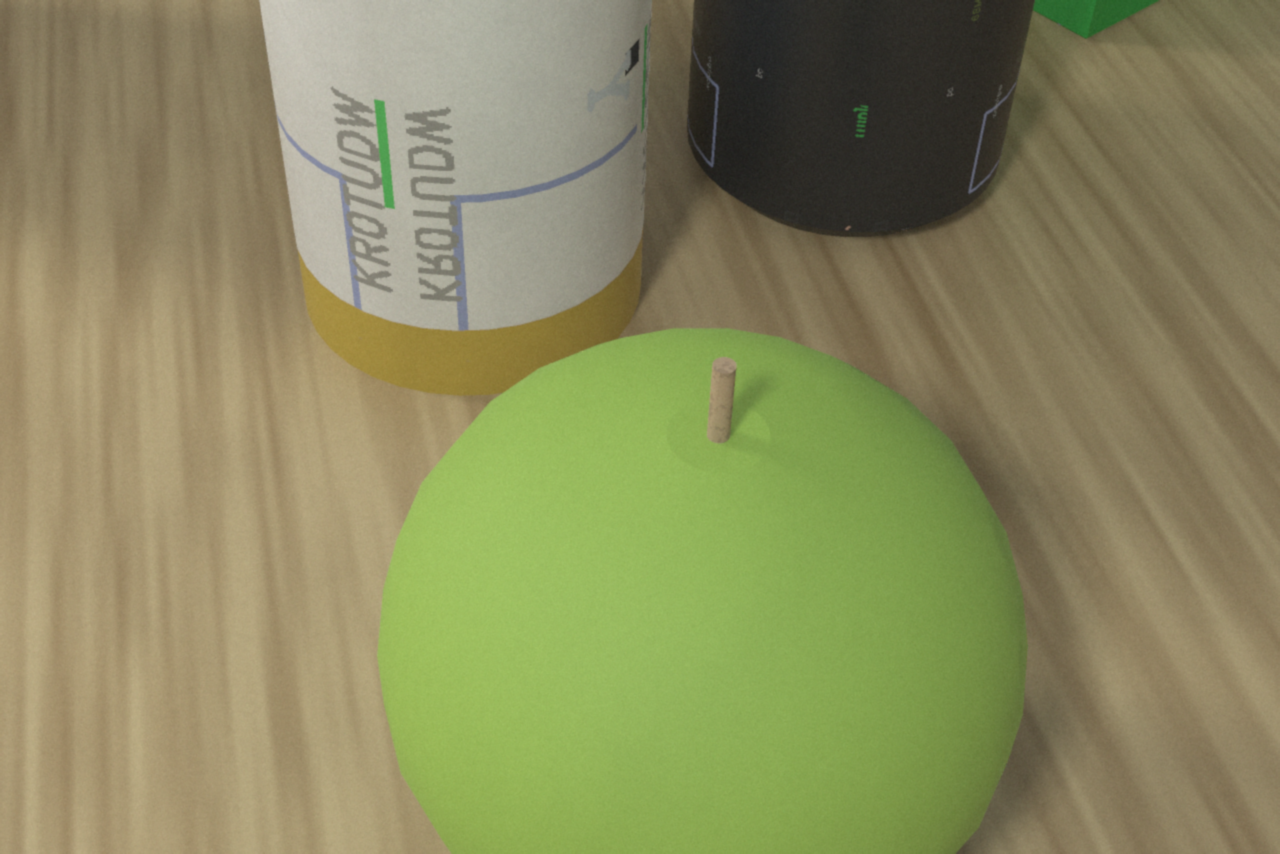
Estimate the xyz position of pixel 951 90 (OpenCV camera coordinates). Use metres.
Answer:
(0.055, -0.059, 0.291)

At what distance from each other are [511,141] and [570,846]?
4.58 inches

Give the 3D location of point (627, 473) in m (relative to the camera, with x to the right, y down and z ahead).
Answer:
(-0.001, 0.005, 0.175)

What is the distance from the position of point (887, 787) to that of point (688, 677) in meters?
0.03

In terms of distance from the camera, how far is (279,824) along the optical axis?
0.735 ft

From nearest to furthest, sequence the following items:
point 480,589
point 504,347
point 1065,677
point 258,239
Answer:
point 480,589, point 1065,677, point 504,347, point 258,239

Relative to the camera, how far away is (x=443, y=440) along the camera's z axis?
276 millimetres

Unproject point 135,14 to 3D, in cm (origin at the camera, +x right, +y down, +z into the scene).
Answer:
(-11.2, -9.1, 36.7)

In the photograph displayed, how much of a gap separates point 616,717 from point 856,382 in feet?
0.17

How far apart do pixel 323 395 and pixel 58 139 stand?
0.314ft

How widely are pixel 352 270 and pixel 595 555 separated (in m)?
0.12

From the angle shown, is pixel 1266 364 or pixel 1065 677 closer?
pixel 1065 677

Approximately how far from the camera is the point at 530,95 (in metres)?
0.24

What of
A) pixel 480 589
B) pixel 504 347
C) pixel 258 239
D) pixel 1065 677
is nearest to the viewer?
pixel 480 589

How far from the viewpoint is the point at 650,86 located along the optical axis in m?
0.35

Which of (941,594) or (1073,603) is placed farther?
(1073,603)

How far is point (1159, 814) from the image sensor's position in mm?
229

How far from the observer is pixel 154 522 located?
26.2cm

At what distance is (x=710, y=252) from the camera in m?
0.31

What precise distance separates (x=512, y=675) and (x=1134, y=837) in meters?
0.10

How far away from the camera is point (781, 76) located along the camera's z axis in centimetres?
29.1

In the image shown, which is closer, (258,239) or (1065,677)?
(1065,677)

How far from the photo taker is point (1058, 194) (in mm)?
329
